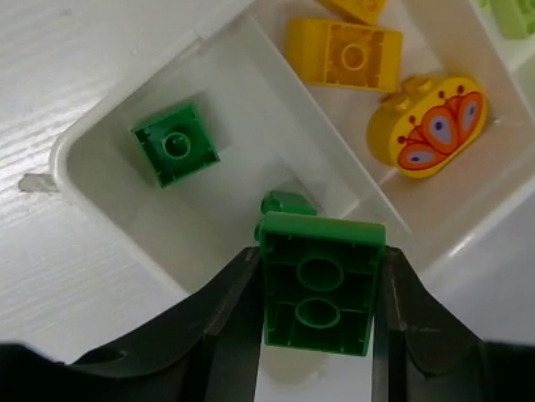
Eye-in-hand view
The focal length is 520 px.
Query: Left/right offset of the tray near (135, 216) with respect to the end effector?
Result: Left by 0.065 metres
Query: Sideways distance, fingertips to the dark green brick near (318, 301)?
Result: Right by 0.003 metres
Query: Along the viewing direction, how far away is the tray near (135, 216)?
Result: 0.189 metres
